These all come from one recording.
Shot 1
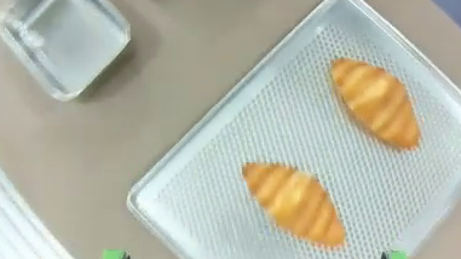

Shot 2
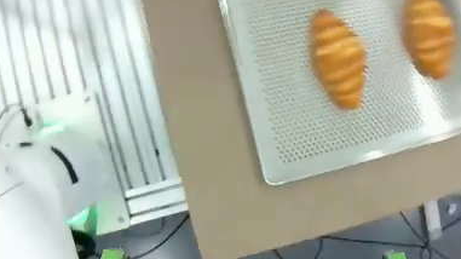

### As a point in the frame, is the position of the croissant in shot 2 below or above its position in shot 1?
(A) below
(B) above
B

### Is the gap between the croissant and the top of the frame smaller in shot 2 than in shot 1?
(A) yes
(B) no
A

